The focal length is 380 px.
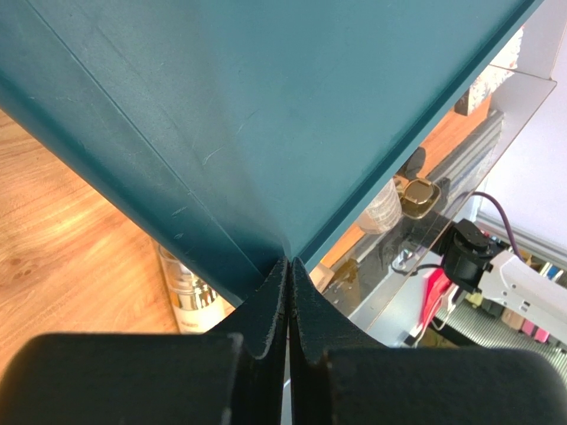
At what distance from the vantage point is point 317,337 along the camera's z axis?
2.98 inches

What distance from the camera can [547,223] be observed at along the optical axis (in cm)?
84.2

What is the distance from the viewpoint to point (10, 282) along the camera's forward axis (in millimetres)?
241

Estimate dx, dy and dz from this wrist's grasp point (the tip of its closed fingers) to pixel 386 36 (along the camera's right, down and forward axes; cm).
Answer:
(4.0, -9.2, 0.5)

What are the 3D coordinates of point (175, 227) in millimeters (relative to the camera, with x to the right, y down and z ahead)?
(-33, 5, 118)

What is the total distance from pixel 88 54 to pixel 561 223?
0.976 m

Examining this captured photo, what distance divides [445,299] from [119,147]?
1.038 m

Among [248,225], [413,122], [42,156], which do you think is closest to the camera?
[248,225]

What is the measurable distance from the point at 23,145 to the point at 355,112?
182mm

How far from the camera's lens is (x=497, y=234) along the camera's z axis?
0.929 m

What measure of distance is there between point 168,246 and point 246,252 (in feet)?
0.103

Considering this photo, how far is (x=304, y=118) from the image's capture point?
143 millimetres

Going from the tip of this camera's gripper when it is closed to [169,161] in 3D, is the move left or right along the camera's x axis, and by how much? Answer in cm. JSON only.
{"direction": "left", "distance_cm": 3.5}

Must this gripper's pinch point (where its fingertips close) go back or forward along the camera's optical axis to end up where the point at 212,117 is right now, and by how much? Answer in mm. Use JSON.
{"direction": "back", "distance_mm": 30}

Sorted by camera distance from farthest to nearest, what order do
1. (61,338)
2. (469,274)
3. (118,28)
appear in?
(469,274) > (118,28) > (61,338)

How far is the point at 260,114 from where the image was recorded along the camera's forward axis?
5.15 inches

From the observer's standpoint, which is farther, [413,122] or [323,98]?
[413,122]

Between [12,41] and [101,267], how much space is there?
22.9cm

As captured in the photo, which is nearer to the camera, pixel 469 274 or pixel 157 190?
pixel 157 190

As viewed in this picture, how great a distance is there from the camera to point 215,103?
0.119 m

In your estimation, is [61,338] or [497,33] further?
[497,33]

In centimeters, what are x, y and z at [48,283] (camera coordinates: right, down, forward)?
(-15.9, 4.8, 25.9)

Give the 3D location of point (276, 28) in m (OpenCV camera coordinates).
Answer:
(-0.002, -0.059, 0.124)

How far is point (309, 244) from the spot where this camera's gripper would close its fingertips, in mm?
18

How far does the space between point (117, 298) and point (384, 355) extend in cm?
31.2

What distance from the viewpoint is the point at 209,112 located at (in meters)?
0.118

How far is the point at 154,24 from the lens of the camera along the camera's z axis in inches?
3.96
